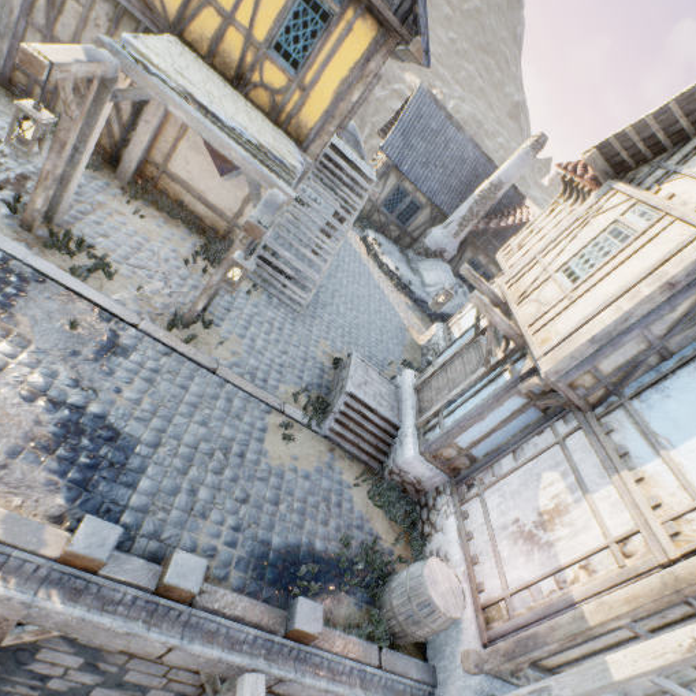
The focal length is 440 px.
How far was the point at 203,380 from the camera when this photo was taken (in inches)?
303

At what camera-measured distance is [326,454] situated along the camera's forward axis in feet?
27.6

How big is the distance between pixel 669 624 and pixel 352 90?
10905mm

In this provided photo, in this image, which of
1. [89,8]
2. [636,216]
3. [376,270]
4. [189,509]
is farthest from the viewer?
[376,270]

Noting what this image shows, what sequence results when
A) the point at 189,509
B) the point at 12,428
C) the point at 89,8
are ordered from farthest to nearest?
the point at 89,8 → the point at 189,509 → the point at 12,428

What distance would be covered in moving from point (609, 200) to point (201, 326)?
8343 millimetres

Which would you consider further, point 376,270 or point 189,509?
point 376,270

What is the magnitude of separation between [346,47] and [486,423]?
25.7 ft

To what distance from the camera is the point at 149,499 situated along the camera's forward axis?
18.5 ft

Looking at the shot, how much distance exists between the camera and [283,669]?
5.10m

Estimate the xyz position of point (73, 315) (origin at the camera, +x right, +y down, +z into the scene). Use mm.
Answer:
(-4089, -459, 6913)

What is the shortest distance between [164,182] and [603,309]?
9.61m

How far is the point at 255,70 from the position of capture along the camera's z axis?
30.7 feet

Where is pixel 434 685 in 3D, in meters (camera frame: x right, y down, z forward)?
(1.30, 5.08, 6.15)

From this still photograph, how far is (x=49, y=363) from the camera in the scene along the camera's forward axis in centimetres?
612

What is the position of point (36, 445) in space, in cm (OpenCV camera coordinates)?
(-359, 115, 527)

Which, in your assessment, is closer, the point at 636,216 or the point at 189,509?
the point at 189,509

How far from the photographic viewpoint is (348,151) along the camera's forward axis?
14.1 meters

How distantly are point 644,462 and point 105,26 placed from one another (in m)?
12.2

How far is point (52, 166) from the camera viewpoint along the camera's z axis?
694 cm

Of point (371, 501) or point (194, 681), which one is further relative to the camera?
point (371, 501)

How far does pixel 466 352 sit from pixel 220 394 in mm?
5316

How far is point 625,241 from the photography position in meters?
7.27
